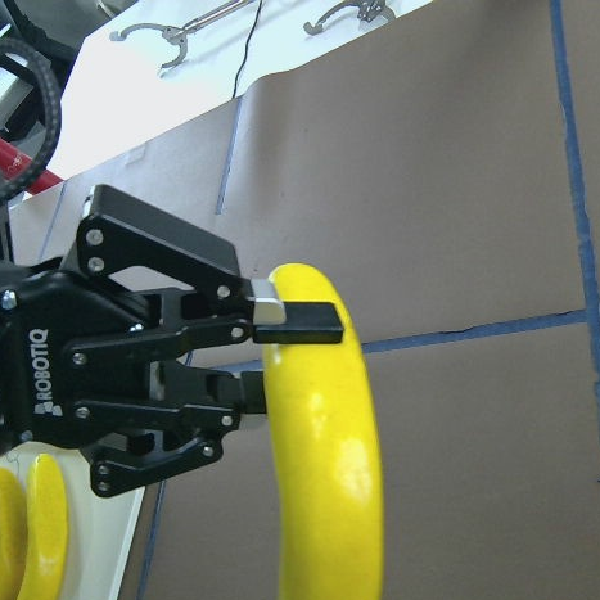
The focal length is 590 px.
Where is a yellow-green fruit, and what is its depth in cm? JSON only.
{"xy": [46, 497], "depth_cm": 63.6}
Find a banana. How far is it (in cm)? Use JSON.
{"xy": [4, 497], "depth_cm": 66.9}
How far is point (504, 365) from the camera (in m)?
0.43
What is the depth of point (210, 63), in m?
1.11
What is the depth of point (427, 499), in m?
0.42
